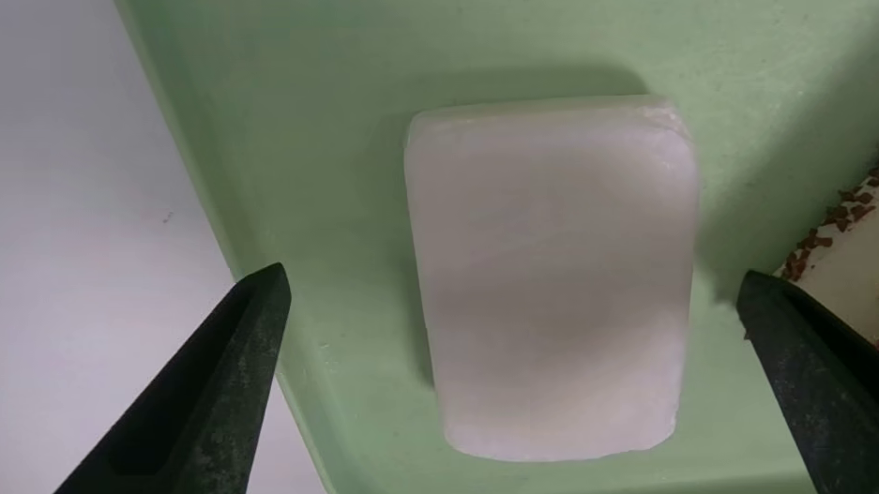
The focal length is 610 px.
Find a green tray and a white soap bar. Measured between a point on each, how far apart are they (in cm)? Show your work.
Green tray: pixel (796, 55), depth ≈ 12.8 cm
White soap bar: pixel (551, 182), depth ≈ 11.9 cm
Gap across the image ≈ 6.1 cm
Depth gap = 12.8 − 11.9 = 0.9 cm
Distance = √(gap across the image² + depth gap²) = √(6.1² + 0.9²) = 6.2 cm
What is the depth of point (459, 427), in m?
0.150
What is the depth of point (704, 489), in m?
0.185
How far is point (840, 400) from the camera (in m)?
0.090
